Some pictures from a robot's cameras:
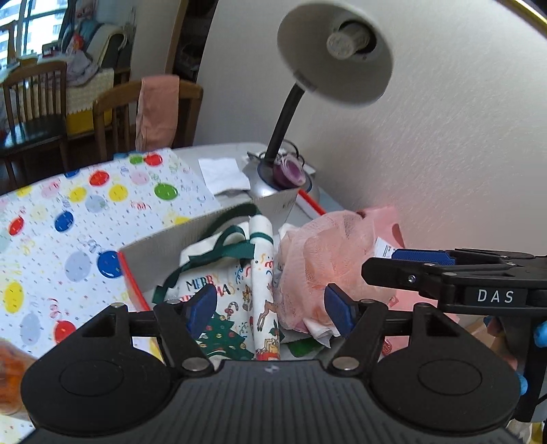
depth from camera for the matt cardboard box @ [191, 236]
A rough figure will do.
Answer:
12 inches
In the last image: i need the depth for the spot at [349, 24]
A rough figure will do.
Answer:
9 inches
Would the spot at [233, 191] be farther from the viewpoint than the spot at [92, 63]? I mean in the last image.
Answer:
no
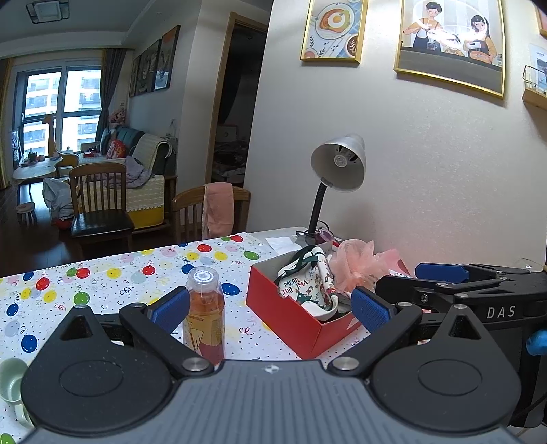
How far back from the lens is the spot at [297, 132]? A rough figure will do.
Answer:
42 inches
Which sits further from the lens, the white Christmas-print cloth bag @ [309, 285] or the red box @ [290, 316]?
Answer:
the white Christmas-print cloth bag
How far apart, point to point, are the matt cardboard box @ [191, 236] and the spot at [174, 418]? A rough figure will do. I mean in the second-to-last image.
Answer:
11 inches
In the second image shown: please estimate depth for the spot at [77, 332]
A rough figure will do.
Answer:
3 inches
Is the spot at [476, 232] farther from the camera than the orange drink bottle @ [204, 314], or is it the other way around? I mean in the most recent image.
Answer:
the spot at [476, 232]
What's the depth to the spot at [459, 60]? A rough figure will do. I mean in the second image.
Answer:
19 inches
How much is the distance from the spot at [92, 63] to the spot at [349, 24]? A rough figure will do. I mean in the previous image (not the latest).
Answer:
68 inches
